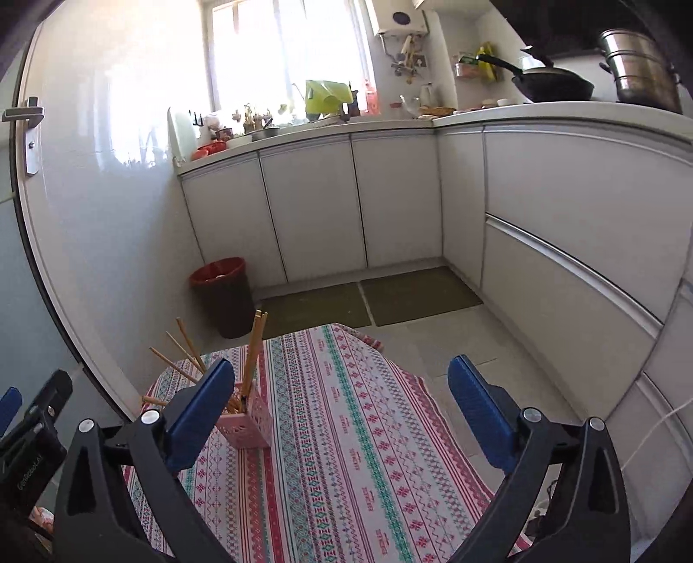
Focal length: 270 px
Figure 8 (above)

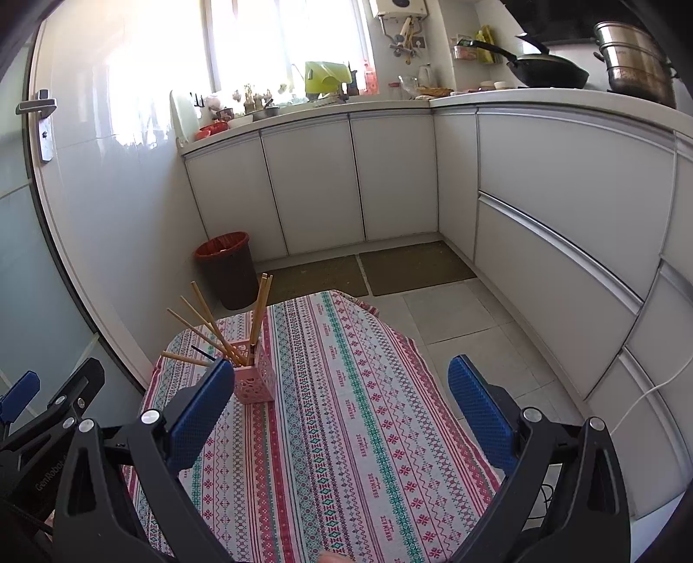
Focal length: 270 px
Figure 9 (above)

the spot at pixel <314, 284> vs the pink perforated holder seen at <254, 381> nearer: The pink perforated holder seen at <254, 381>.
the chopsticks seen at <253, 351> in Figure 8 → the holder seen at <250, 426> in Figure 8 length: 118 mm.
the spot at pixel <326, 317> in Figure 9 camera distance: 635 mm.
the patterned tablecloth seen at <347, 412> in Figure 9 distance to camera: 419 mm.
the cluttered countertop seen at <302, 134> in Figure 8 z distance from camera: 999 mm.
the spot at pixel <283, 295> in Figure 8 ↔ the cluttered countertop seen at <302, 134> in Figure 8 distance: 807 mm.
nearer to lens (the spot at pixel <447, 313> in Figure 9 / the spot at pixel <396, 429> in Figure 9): The spot at pixel <396, 429> in Figure 9.
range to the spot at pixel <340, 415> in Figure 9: 416 mm.
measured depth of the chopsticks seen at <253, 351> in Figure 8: 384 mm.
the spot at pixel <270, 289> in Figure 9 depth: 1279 mm.
